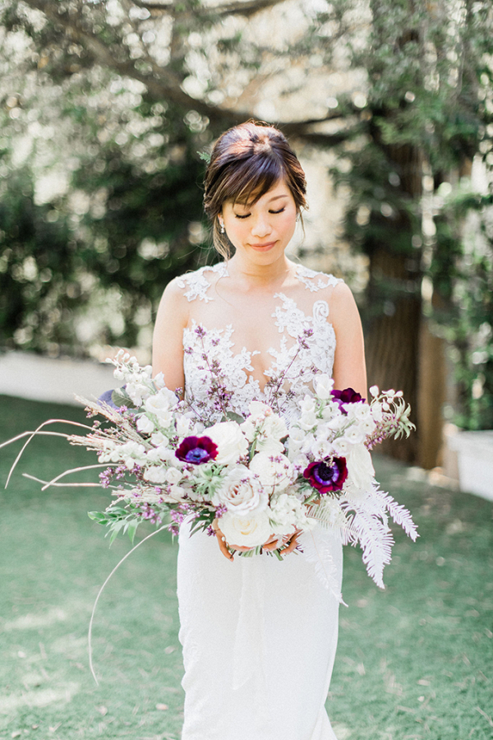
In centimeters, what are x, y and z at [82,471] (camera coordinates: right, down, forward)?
(-149, 92, 609)

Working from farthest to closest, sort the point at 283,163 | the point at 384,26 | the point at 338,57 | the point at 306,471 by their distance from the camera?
1. the point at 338,57
2. the point at 384,26
3. the point at 283,163
4. the point at 306,471

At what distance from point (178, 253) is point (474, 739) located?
5.64 metres

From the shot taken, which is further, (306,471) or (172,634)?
(172,634)

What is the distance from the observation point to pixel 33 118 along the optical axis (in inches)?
247

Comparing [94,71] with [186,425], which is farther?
[94,71]

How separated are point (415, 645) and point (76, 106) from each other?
5.02 metres

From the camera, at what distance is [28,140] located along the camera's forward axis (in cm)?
718

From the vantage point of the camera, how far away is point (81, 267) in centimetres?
896

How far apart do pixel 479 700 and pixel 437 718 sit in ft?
0.79

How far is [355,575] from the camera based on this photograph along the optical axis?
4.41m

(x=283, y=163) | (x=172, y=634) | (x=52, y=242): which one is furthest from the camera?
(x=52, y=242)

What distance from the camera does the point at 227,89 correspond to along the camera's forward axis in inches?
246

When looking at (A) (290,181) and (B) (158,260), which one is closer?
(A) (290,181)

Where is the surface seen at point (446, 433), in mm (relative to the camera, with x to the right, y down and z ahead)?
(1857, 591, 6238)

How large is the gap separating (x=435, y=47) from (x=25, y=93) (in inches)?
138

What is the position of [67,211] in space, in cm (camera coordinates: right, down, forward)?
(-232, -205, 871)

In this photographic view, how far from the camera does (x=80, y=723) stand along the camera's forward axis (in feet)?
9.21

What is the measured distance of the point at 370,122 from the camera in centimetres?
626

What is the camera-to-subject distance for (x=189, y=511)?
1828 millimetres

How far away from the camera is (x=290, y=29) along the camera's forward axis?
611 cm

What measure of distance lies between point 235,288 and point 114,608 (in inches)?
95.7

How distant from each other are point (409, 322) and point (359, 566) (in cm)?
317
